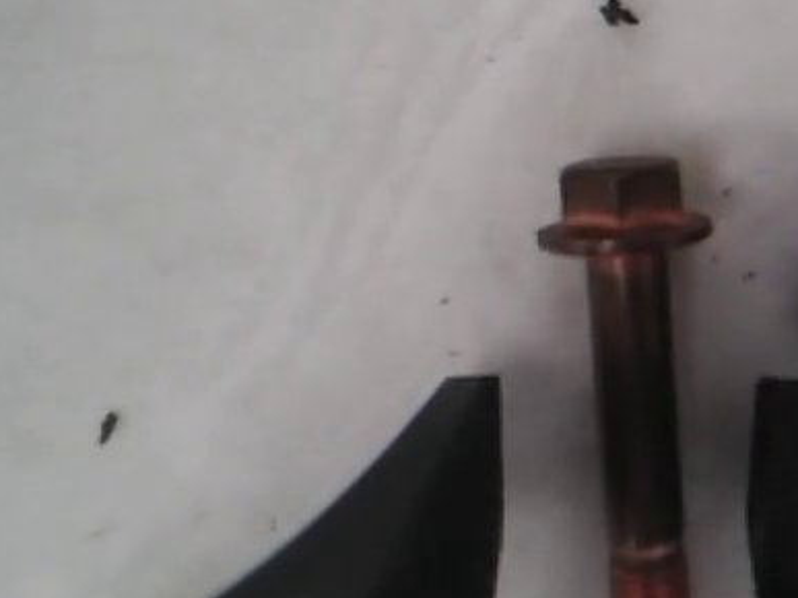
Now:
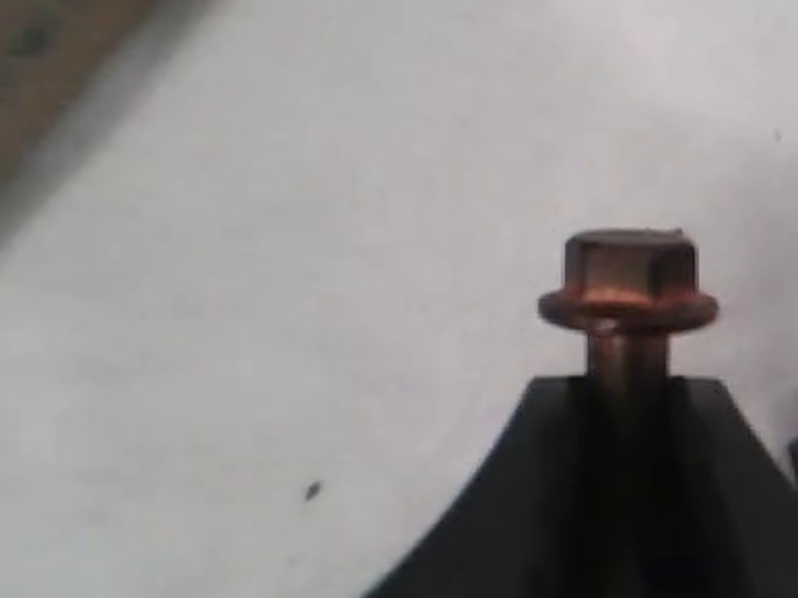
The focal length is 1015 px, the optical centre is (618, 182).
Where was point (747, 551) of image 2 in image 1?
on the gripper
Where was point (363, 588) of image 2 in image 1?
[213, 555]
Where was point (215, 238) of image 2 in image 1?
out of view
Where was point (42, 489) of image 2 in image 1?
out of view
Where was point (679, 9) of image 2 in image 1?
out of view
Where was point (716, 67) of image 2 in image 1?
out of view
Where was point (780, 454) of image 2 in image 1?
out of view
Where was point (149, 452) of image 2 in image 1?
out of view
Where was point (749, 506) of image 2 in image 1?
on the gripper
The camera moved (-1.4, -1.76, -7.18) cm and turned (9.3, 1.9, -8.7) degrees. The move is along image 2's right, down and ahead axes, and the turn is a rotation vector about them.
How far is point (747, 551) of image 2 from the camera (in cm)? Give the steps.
Match in image 1: it moves with the camera, so can't triangulate
Depth by eye ≈ 7.9 cm
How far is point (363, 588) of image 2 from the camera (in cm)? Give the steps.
Match in image 1: (213, 555)
Lens distortion: small
Without the rotation = (213, 555) rotated by (-9.3, -1.9, 8.7) degrees = (72, 686)
Shift in x = 72 - 363 = -291 px
Pixels from centre = 72 - 618 = -546 px
Depth = (focal length × move right - pixels from centre × move ahead) / shift = (1015 × (-1.4) - (-546) × (-7.18)) / (-291) = (-1421 - 3920.28) / (-291) = -5341.28 / (-291) = 18.4 cm
